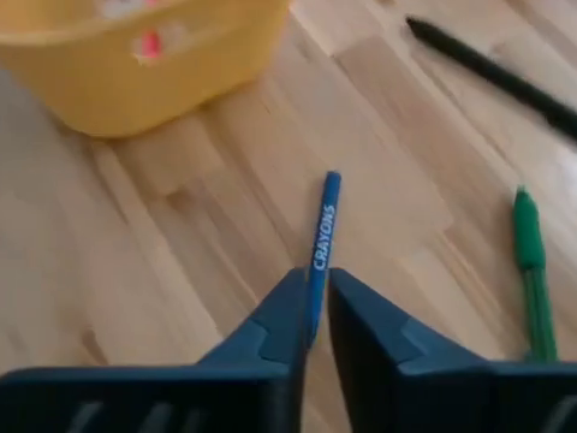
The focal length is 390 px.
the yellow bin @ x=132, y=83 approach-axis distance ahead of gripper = 0.072 m
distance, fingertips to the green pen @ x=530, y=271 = 0.133 m
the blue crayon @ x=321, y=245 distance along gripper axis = 0.069 m
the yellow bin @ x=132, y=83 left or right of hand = left
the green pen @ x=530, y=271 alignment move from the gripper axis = 0.108 m right, 0.033 m down
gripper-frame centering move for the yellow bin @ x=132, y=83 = 0.072 m left, 0.052 m up
